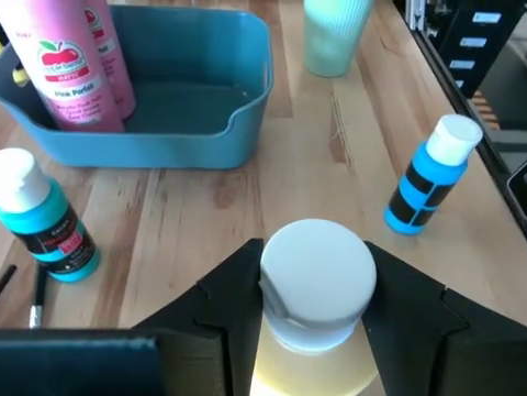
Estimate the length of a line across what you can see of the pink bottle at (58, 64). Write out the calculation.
Physical span ≈ 4.8 cm
Edge pixels: (31, 79), (94, 45)
Apparent span = √((94 − 31)² + (79 − 45)²) = 72 px
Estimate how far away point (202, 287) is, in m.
0.074
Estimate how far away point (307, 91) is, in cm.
39.6
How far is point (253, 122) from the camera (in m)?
0.269
